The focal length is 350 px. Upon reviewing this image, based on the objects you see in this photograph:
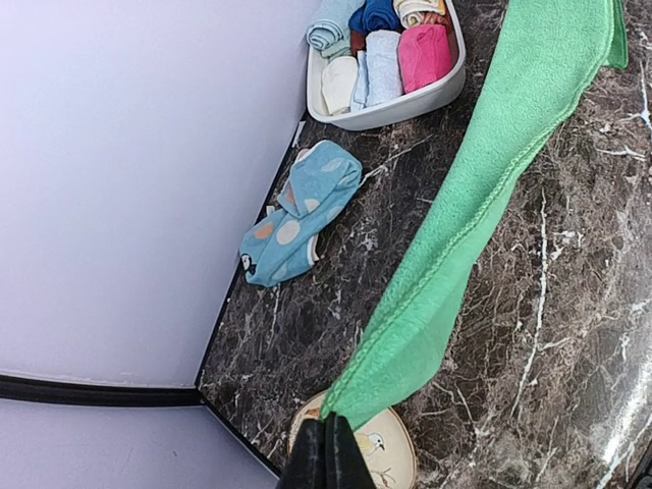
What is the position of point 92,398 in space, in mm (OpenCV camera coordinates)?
(-406, 276, 499)

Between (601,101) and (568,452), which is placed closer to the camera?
(568,452)

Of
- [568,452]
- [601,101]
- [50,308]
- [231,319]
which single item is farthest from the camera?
[231,319]

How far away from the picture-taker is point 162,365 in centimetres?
62.0

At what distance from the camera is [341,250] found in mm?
538

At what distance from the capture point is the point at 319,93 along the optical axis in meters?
0.570

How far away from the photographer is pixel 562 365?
0.312 metres

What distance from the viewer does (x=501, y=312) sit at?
0.375 m

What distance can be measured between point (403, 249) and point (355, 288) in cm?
9.2

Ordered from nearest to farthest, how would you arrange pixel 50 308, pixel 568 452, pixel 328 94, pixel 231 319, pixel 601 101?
pixel 568 452 < pixel 601 101 < pixel 50 308 < pixel 328 94 < pixel 231 319

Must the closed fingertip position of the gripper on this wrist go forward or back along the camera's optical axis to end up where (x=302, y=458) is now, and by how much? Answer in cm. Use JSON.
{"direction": "back", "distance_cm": 2.4}

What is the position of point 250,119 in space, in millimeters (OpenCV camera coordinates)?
(-123, -231, 606)

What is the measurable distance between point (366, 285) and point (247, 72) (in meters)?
0.422

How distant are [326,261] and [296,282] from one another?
0.213 feet

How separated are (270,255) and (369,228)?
0.537ft

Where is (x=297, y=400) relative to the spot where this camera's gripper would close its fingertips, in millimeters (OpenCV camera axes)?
(-33, 188, 417)

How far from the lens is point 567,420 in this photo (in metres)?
0.289

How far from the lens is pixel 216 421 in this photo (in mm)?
645

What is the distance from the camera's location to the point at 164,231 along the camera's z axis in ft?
1.817

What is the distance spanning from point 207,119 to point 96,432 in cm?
56.1

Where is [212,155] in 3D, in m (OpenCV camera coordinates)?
(-0.182, -0.157, 0.575)

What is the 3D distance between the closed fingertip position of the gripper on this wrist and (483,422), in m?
0.358

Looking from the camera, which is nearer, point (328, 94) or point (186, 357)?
point (328, 94)

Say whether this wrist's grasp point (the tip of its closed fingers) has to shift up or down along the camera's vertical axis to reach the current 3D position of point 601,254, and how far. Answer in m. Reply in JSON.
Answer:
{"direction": "up", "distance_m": 0.044}

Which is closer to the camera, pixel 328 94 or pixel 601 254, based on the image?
pixel 601 254

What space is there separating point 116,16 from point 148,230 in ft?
1.136

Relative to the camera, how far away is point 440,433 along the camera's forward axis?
374 millimetres
